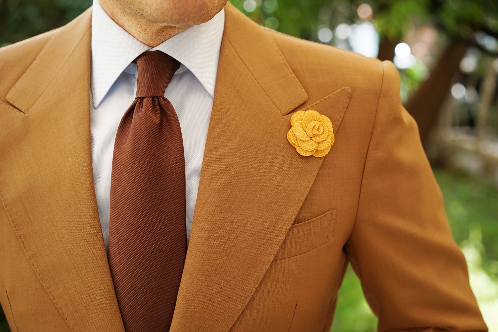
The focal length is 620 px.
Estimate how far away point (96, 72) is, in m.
0.679
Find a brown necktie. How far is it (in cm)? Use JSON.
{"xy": [149, 202], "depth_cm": 62.6}
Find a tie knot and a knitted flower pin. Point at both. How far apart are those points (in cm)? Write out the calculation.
Tie knot: pixel (154, 73), depth ≈ 65.3 cm
Knitted flower pin: pixel (310, 133), depth ≈ 64.2 cm
Offset across the image ≈ 17.6 cm
Depth offset = 65.3 − 64.2 = 1.1 cm
Distance = √(offset across the image² + depth offset²) = √(17.6² + 1.1²) = 17.6 cm
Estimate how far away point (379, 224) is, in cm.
67.5
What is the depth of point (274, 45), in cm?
69.5
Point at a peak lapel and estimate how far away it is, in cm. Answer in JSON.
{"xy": [245, 178], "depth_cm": 63.5}
